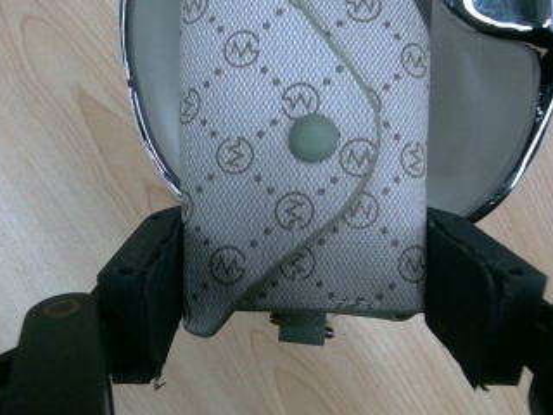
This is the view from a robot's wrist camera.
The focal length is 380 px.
- Locate the patterned pouch with one point. If it isn't there, say 'None'.
- (x=305, y=163)
- Which of these two is further from the camera: pixel (x=453, y=237), pixel (x=315, y=363)? Reply in plain English.
- Pixel (x=315, y=363) is the farther one.
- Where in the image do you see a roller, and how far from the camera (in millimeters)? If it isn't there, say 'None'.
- None
- How far into the scene is pixel (x=391, y=348), counting from the camera, in millimeters? Reply in plain English.
- 224 mm from the camera.
